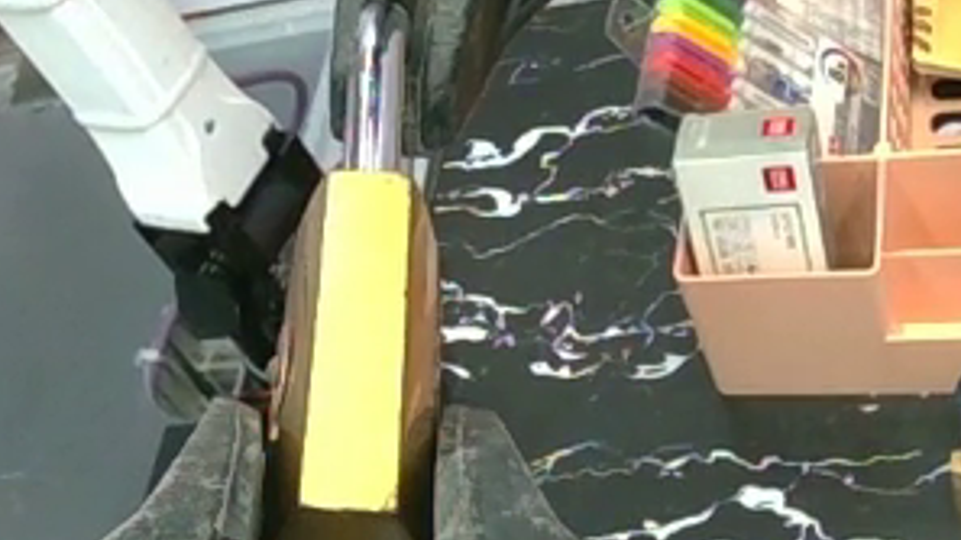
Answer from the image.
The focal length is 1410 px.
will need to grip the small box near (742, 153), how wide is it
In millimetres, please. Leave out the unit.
54

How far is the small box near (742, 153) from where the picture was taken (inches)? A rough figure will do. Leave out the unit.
22

